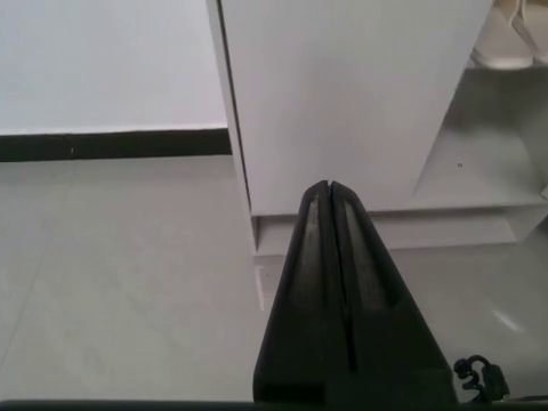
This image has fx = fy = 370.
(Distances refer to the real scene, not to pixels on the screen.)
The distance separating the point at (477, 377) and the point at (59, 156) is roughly 36.7 in.
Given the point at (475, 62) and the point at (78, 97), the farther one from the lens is the point at (78, 97).
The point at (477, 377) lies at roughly 22.6 in from the camera.
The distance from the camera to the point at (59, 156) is 33.4 in.
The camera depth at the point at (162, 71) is 28.0 in.
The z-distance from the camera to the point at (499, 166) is 25.1 in.
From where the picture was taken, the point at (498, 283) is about 26.7 in away.
